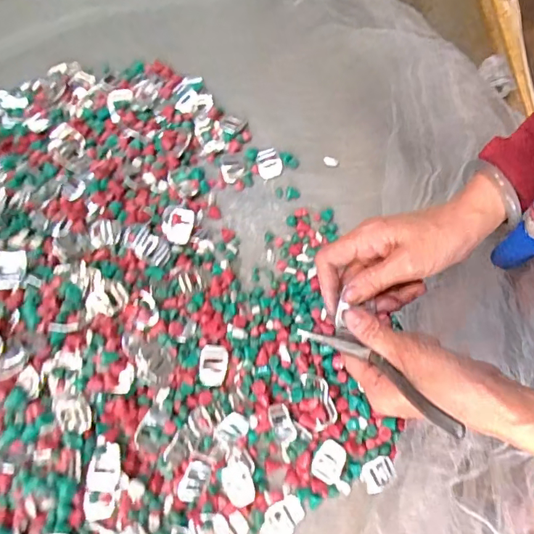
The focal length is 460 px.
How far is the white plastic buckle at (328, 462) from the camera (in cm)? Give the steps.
Edges: (336, 441), (322, 481)
Actual span: about 4.4 cm
Apparent span = sqrt((336 - 322)^2 + (481 - 441)^2) = 42 px
Distance from the camera = focal length * actual span / apparent span = 460 * 4.4 / 42 = 48.2 cm
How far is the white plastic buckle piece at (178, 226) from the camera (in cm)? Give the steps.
Edges: (178, 206), (178, 245)
Actual span: about 4.5 cm
Apparent span = 245 - 206 = 39 px
Distance from the camera = focal length * actual span / apparent span = 460 * 4.5 / 39 = 53.1 cm
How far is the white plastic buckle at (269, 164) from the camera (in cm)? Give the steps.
Edges: (269, 148), (269, 179)
Actual span: about 3.9 cm
Apparent span = 179 - 148 = 31 px
Distance from the camera = focal length * actual span / apparent span = 460 * 3.9 / 31 = 57.9 cm
